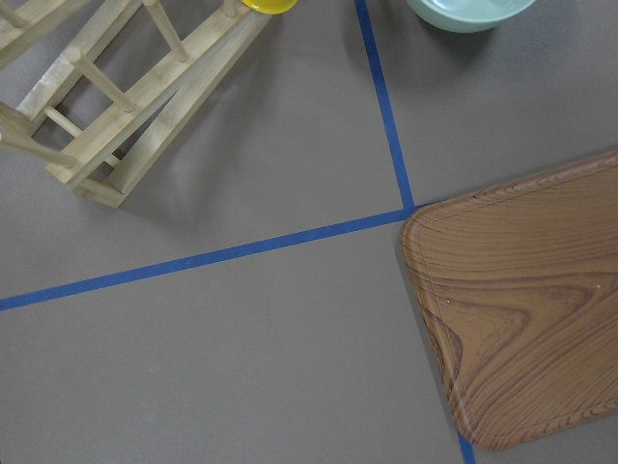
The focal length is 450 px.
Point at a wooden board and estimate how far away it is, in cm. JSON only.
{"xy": [514, 261], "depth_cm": 39.1}
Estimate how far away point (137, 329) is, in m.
0.398
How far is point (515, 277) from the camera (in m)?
0.390
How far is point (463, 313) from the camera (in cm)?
38.8
